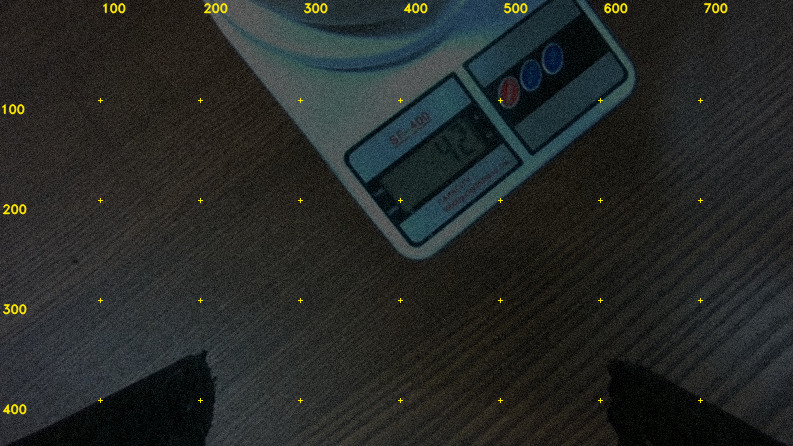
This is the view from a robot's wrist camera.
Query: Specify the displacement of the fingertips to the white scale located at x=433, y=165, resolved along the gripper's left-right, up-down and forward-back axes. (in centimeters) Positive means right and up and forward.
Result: [+0.6, +1.2, +12.3]
